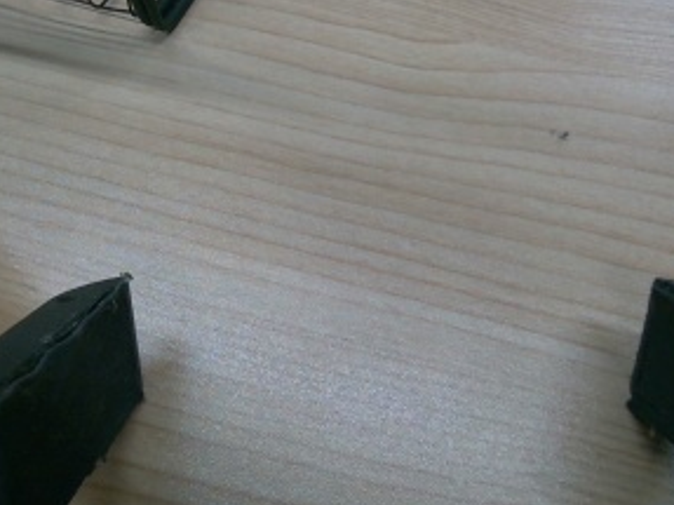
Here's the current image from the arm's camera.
- What depth does the camera see the point at (x=452, y=177) at? Reply in plain English.
- Looks like 4.6 inches.
- Which sits further from the lens, the point at (x=182, y=339) or the point at (x=475, y=118)? Reply in plain English.
- The point at (x=475, y=118) is further.
- depth of the point at (x=585, y=179)
Reply in plain English.
- Depth: 4.6 inches.
- Looking at this photo, would you say the point at (x=541, y=268) is nearer to the camera than the point at (x=597, y=55)? Yes or no?
- Yes
- Could you work out the distance between the point at (x=151, y=261) and the point at (x=541, y=268)? Reply in plain English.
- Estimated: 3.2 inches.
- In the actual world, the point at (x=475, y=118) is how far from the point at (x=585, y=179)? Reply in plain English.
- Around 1.2 inches.
- dist the point at (x=452, y=177) to the point at (x=182, y=339)? Reply in plain English.
- My estimate is 2.7 inches.
